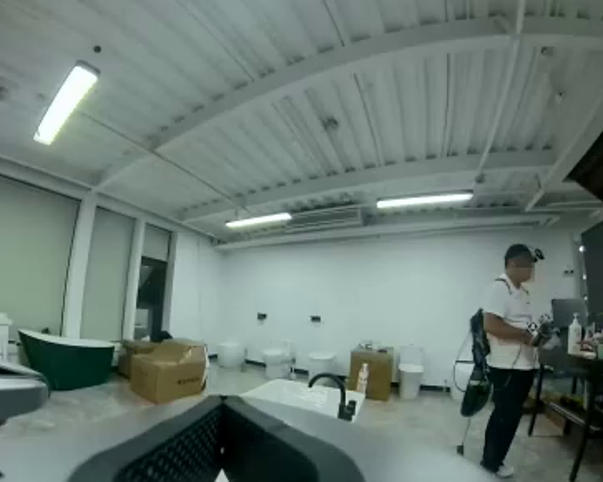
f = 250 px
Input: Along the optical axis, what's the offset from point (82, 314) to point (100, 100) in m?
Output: -0.91 m
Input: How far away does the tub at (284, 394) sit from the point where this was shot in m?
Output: 1.83 m
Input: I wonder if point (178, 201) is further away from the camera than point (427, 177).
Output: yes
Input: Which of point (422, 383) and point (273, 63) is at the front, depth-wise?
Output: point (273, 63)
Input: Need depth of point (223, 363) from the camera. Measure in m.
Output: 4.18 m
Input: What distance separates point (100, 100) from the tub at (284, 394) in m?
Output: 3.07 m
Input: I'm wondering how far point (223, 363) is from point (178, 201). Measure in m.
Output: 3.09 m
